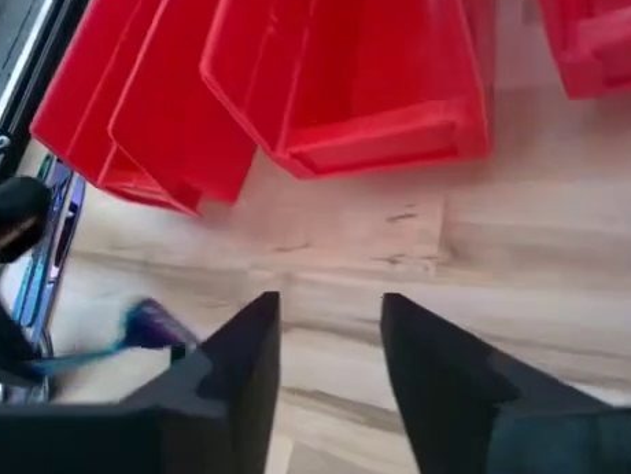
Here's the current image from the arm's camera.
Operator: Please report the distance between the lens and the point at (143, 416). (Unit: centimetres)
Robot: Looks like 3.5 cm.
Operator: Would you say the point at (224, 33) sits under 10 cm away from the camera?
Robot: No.
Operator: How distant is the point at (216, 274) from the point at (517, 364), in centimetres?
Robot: roughly 23.2 cm
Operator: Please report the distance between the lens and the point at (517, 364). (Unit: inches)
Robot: Somewhere near 2.8 in.
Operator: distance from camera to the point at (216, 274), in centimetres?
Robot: It's about 28.3 cm away.
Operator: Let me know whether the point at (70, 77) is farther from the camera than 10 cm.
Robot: Yes.
